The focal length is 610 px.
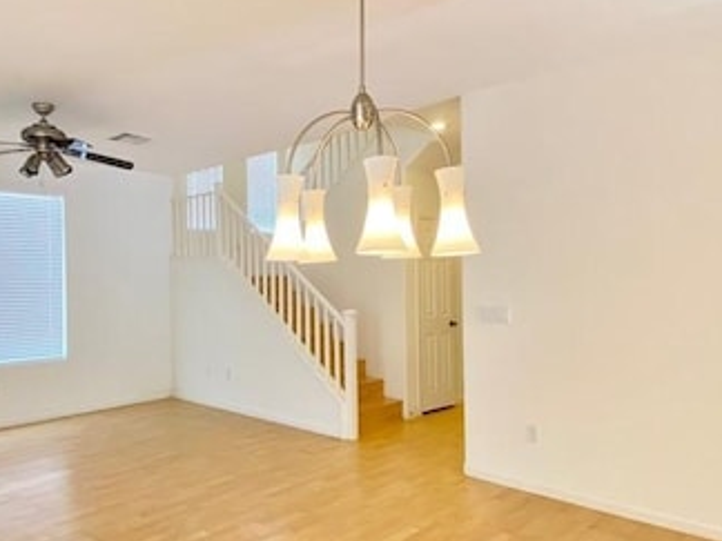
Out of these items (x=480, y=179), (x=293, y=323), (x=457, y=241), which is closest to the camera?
(x=457, y=241)

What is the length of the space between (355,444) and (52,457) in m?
2.59

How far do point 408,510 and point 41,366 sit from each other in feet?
13.4

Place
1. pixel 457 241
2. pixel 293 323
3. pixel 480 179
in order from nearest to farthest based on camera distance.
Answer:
pixel 457 241, pixel 480 179, pixel 293 323

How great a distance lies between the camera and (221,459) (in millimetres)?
4805

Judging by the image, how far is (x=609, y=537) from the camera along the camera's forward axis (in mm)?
3734

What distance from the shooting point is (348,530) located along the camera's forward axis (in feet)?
11.8

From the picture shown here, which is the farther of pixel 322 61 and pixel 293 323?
pixel 293 323

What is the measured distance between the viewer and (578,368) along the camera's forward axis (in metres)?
4.21

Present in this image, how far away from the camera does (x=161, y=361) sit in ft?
23.1

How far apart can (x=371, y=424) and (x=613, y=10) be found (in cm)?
410

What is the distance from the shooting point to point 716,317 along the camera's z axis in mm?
3756

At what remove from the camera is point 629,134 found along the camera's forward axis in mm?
4010

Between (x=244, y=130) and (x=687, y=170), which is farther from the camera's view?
(x=244, y=130)

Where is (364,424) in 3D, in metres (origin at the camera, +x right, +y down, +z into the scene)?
(-0.02, 1.50, 6.00)

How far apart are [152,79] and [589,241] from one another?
3012 mm

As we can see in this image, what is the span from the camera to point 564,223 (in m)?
4.24

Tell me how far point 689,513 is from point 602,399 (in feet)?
2.43

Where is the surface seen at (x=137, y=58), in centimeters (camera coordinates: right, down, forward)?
(-136, -128, 348)

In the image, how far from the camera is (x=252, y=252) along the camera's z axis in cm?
650

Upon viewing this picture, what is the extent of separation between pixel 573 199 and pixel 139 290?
4755 mm

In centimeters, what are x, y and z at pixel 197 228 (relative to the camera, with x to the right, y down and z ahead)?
(-199, -51, 704)

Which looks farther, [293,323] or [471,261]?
[293,323]
